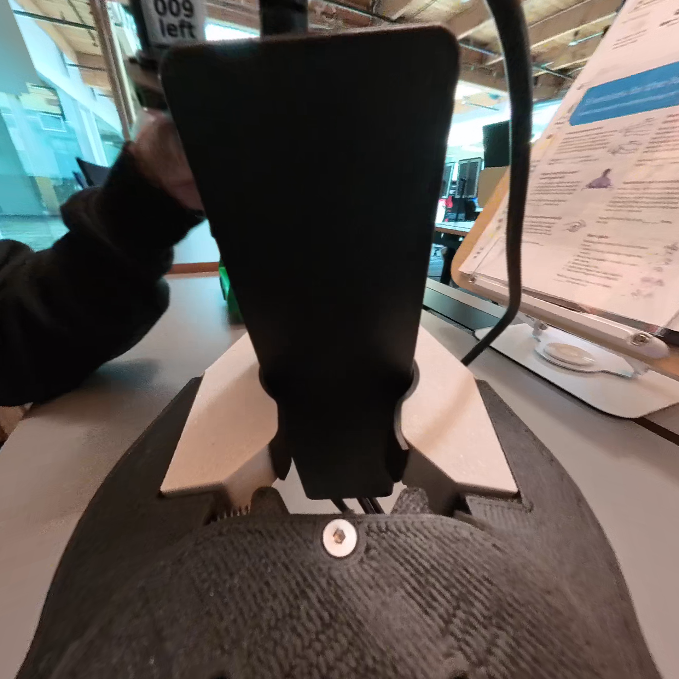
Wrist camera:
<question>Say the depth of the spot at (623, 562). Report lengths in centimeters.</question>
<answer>18.8</answer>
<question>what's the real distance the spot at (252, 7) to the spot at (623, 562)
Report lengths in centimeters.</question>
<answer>593.9</answer>
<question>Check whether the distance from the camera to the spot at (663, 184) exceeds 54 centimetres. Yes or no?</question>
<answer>No.</answer>
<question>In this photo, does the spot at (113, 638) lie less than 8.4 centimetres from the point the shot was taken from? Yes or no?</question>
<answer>Yes.</answer>
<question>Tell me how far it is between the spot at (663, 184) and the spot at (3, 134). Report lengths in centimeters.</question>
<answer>630.2</answer>
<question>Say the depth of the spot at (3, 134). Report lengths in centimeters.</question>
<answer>368.8</answer>
